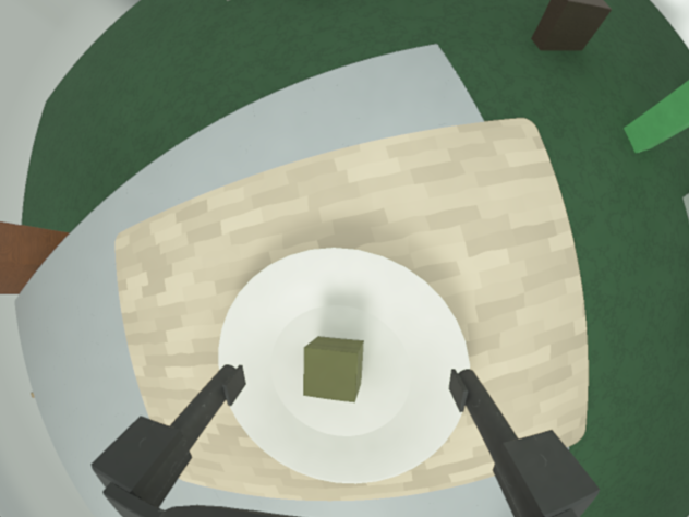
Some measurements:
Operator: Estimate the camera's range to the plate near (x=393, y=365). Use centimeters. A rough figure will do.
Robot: 25
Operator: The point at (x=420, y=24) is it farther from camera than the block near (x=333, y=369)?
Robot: yes
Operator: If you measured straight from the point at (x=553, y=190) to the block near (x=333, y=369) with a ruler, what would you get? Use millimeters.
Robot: 284
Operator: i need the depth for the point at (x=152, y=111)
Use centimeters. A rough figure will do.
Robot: 147
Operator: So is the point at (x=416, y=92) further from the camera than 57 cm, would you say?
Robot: no
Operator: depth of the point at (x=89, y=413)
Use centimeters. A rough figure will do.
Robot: 35
